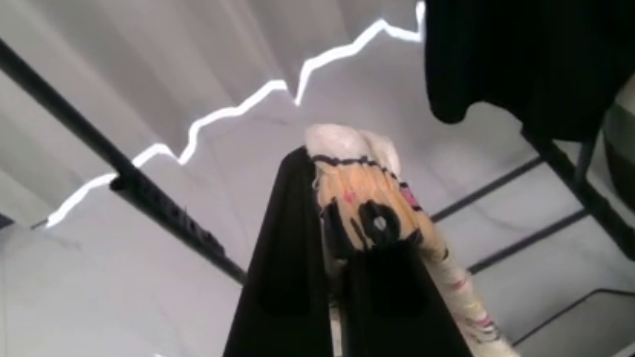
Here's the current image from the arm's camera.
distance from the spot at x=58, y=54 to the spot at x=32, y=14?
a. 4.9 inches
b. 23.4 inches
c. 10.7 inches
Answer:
a.
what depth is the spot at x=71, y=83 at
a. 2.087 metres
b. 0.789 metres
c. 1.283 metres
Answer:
c.
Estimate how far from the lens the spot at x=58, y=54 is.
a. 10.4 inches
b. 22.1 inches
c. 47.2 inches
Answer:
c.
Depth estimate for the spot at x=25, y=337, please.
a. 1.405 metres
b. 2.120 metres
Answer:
a.
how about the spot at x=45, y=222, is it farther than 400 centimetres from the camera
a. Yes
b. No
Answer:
b.
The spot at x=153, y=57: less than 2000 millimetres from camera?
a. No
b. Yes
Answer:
b.
